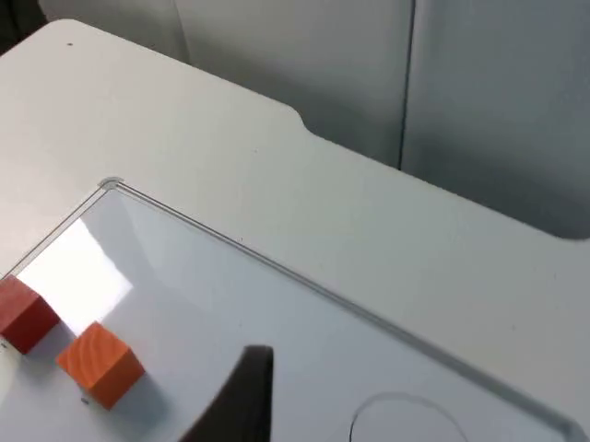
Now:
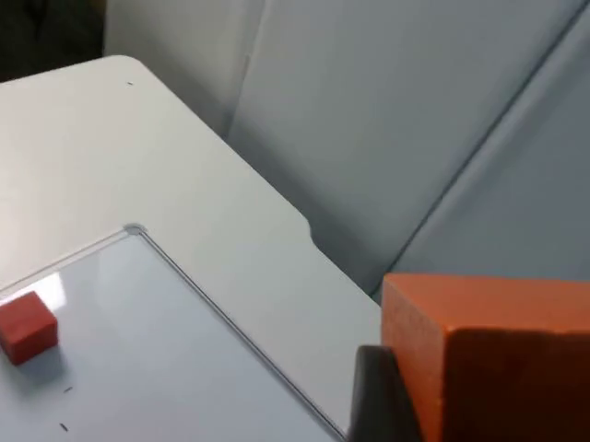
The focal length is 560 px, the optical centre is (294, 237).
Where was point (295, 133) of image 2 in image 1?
[244, 16]
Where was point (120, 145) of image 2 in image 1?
[76, 108]
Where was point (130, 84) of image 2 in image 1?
[69, 44]
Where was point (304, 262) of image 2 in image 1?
[300, 150]
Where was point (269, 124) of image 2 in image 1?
[218, 22]
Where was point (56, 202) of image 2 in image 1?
[28, 186]
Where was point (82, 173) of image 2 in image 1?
[46, 149]
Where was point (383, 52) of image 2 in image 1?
out of view
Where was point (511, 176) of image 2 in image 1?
out of view
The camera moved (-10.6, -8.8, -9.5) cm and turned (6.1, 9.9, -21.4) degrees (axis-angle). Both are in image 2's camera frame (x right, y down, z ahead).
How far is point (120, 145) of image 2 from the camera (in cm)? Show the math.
Match in image 1: (76, 108)
Lens distortion: small
Corrected for the turn = (76, 108) rotated by (-6.1, -9.9, 21.4) degrees = (22, 69)
Parallax in x = 22 - 120 = -98 px
Pixels from centre = 22 - 294 = -272 px
Depth = (focal length × move right - pixels from centre × move ahead) / parallax = (560 × (-10.6) - (-272) × (-9.5)) / (-98) = (-5936 - 2584) / (-98) = -8520 / (-98) = 86.9 cm
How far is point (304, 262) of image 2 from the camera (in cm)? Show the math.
Match in image 1: (300, 150)
Lens distortion: small
Corrected for the turn = (300, 150) rotated by (-6.1, -9.9, 21.4) degrees = (226, 199)
Parallax in x = 226 - 304 = -78 px
Pixels from centre = 226 - 294 = -68 px
Depth = (focal length × move right - pixels from centre × move ahead) / parallax = (560 × (-10.6) - (-68) × (-9.5)) / (-78) = (-5936 - 646) / (-78) = -6582 / (-78) = 84.4 cm
